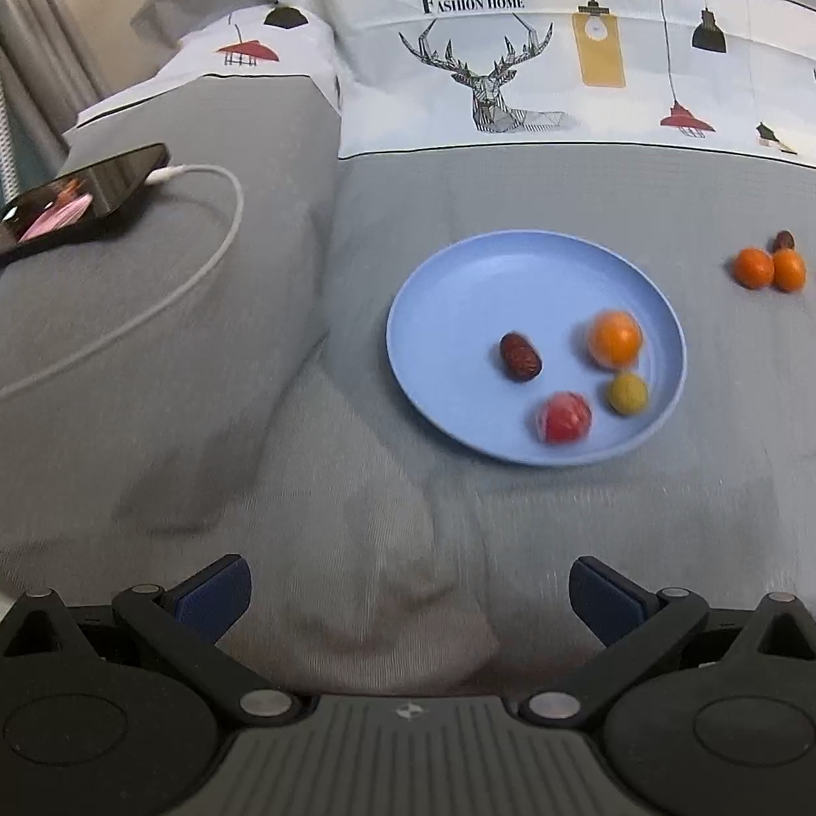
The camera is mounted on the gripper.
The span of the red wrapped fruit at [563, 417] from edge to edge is 3 cm.
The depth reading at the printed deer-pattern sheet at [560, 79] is 47 cm.
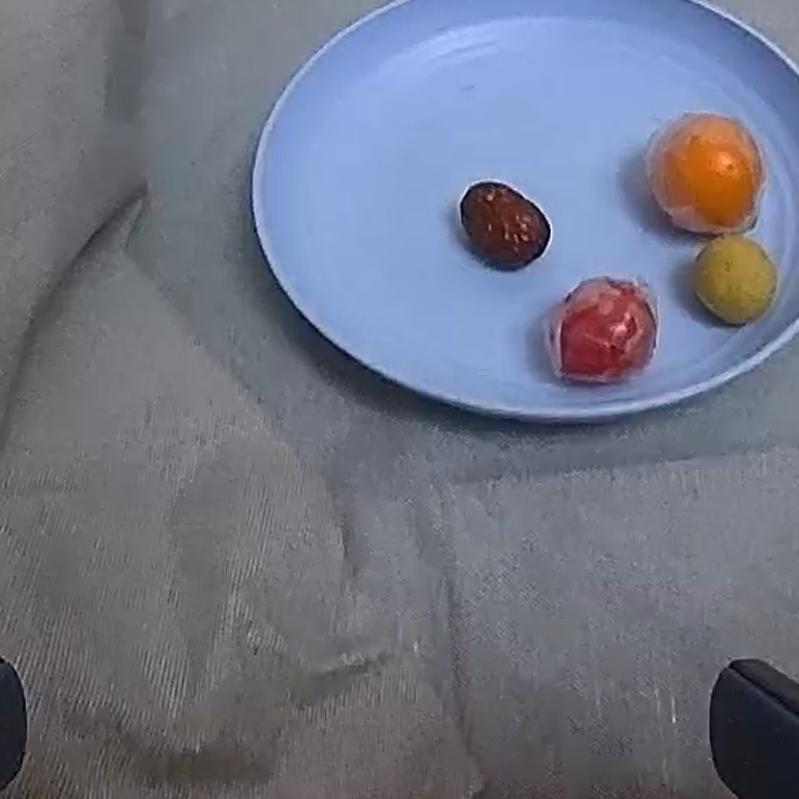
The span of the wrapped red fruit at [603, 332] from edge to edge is 3 cm.
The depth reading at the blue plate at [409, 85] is 37 cm.
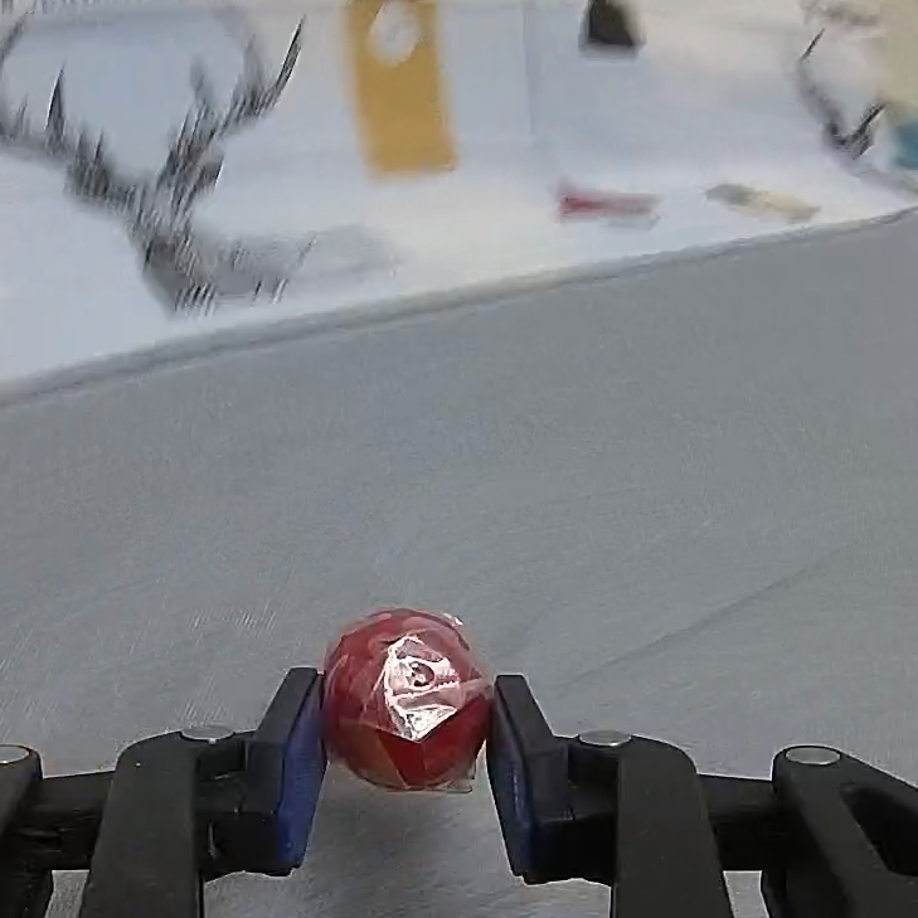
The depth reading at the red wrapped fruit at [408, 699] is 13 cm.
